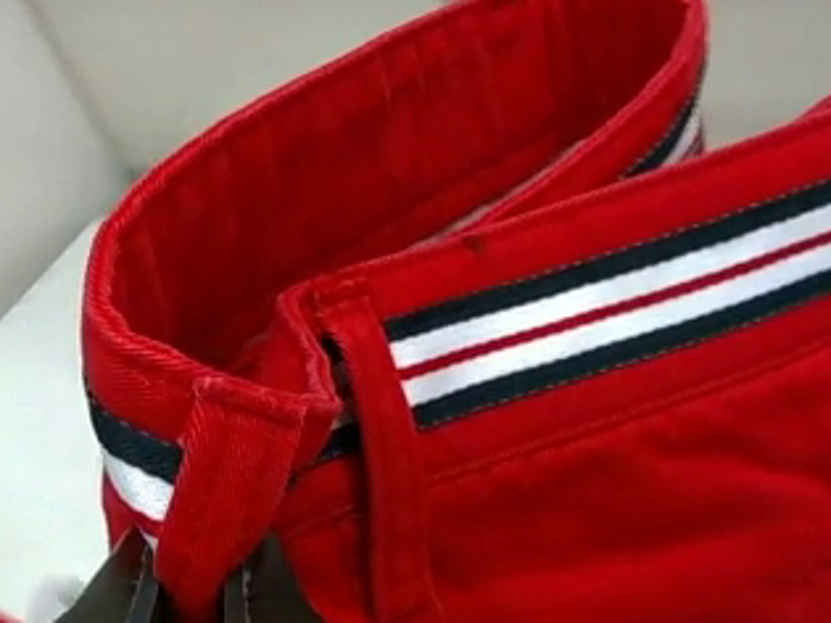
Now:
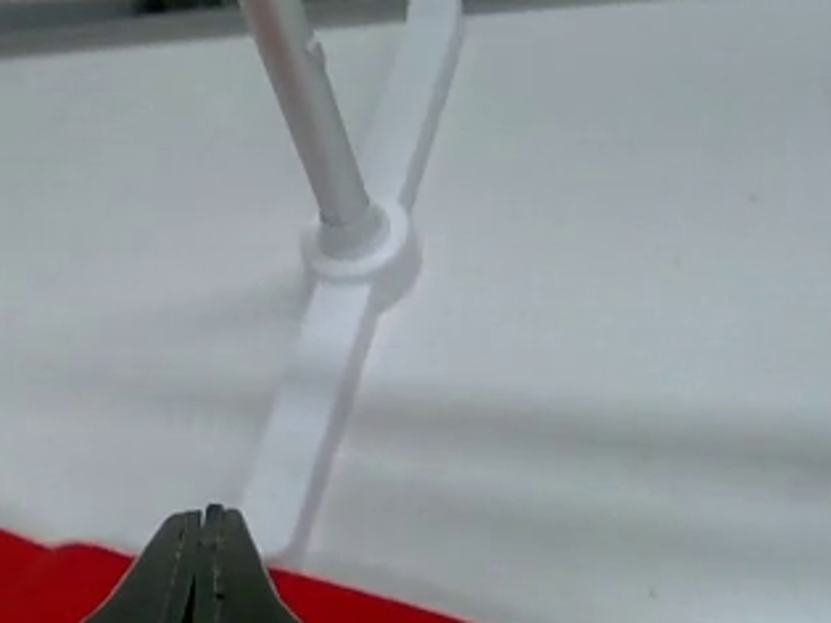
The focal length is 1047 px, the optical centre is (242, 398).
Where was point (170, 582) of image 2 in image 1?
on the gripper
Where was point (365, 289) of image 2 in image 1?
hidden
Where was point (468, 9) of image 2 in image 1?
hidden
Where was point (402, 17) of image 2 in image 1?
hidden
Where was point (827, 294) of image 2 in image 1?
out of view
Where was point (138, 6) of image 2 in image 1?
hidden
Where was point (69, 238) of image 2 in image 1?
hidden
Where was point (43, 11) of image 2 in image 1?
hidden
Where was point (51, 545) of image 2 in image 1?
out of view
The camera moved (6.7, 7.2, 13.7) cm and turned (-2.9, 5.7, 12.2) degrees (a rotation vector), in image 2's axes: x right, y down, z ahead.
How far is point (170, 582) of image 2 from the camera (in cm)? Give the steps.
Match in image 1: it moves with the camera, so can't triangulate
Depth by eye ≈ 11.4 cm
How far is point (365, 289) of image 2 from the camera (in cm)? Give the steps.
Match in image 1: hidden, so can't triangulate
Depth by eye ≈ 50.5 cm
